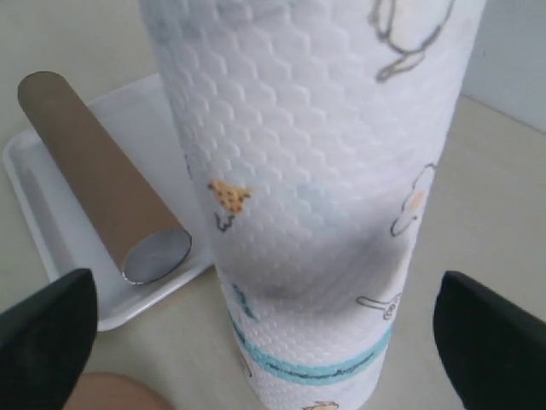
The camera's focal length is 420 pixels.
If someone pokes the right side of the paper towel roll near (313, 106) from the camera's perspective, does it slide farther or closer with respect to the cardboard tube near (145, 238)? closer
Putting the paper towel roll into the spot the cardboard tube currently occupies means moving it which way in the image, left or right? left
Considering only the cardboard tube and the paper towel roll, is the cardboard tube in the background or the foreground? the background
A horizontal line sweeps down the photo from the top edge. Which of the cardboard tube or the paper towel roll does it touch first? the paper towel roll
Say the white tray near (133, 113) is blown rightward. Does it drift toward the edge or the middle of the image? the middle
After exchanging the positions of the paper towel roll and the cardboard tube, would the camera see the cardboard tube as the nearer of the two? yes
